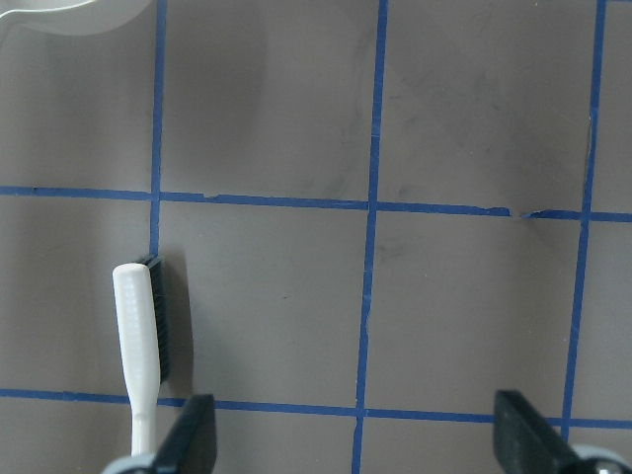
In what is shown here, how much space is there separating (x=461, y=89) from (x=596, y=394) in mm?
379

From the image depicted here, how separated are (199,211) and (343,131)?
184 millimetres

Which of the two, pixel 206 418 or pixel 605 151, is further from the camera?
pixel 605 151

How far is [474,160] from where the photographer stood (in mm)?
504

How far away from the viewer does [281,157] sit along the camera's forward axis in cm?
50.8

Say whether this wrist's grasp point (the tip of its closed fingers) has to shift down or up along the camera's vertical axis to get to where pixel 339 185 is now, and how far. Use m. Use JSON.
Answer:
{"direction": "up", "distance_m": 0.114}

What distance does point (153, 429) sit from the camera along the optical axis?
480 millimetres

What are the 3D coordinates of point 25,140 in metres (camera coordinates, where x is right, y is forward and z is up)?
(-0.333, 0.510, 0.105)

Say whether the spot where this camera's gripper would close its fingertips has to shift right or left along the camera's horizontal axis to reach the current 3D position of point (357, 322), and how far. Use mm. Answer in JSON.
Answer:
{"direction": "right", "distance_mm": 30}

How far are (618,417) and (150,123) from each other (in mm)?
628

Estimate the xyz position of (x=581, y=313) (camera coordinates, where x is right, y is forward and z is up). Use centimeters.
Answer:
(29.3, 51.4, -9.0)

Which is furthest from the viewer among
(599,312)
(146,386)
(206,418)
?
(599,312)

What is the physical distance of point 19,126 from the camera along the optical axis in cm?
50.9

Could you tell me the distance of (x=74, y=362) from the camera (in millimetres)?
530

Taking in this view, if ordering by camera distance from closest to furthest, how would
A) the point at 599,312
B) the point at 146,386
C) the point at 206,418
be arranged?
the point at 206,418 → the point at 146,386 → the point at 599,312

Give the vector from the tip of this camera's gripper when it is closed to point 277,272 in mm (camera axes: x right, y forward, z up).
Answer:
(-61, 358, 17)

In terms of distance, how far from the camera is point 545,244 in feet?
1.671

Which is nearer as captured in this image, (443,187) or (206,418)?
(206,418)

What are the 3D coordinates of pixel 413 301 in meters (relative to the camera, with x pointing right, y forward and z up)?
(0.103, 0.517, -0.077)

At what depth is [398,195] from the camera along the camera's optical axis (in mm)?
509

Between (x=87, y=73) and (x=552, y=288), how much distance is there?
1.874 ft

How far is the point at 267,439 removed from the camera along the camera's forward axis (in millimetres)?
532

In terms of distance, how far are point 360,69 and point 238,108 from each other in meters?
0.141

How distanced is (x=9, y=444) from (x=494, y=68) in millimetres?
709

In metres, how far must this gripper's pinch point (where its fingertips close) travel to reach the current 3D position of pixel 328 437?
0.411

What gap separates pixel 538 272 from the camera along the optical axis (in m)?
0.512
